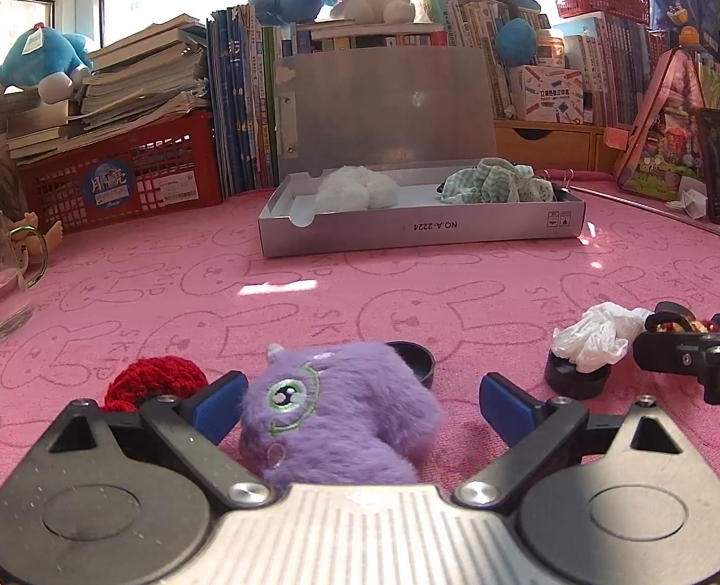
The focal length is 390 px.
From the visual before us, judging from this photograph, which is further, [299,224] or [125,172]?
[125,172]

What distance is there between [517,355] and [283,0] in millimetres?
602

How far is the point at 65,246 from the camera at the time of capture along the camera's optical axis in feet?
1.508

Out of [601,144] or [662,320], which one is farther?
[601,144]

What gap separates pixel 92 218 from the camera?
1.718 feet

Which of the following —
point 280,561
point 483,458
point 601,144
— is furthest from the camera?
point 601,144

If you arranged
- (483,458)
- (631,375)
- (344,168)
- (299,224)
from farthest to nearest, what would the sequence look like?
(344,168) → (299,224) → (631,375) → (483,458)

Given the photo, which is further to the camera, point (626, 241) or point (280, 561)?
point (626, 241)

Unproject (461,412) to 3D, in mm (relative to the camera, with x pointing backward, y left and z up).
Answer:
(-163, -44, -53)

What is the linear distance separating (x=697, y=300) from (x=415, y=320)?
0.228 m

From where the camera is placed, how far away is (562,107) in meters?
0.535

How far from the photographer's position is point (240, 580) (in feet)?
0.133

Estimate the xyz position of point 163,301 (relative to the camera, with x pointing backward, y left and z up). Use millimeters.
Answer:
(-275, 152, -7)

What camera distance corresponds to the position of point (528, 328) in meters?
0.213

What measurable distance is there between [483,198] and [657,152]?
36.1cm

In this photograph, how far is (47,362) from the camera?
207mm

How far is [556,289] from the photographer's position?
0.249 meters

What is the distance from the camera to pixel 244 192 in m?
0.558

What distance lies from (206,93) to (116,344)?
40.8 cm

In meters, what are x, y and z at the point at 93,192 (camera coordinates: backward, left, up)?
(-0.508, 0.432, 0.159)

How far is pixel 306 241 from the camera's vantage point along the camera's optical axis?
0.321m

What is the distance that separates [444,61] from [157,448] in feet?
1.937

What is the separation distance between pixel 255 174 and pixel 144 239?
0.198 m
